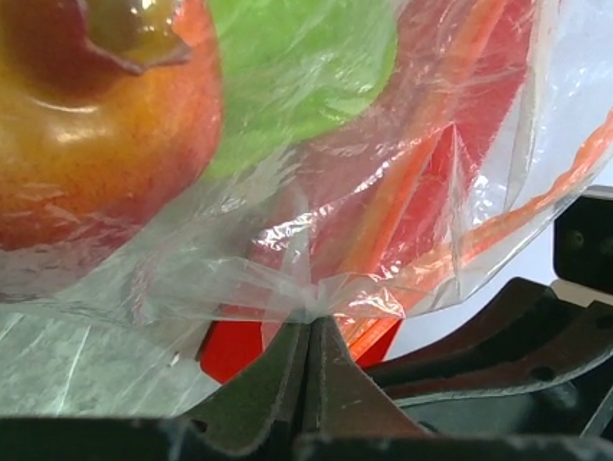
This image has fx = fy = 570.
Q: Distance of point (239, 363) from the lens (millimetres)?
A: 335
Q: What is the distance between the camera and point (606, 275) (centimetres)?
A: 22.6
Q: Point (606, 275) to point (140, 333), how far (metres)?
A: 0.216
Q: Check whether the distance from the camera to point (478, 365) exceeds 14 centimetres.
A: yes
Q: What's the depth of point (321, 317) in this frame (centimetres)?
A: 13.6
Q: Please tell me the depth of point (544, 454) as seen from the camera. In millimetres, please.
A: 31
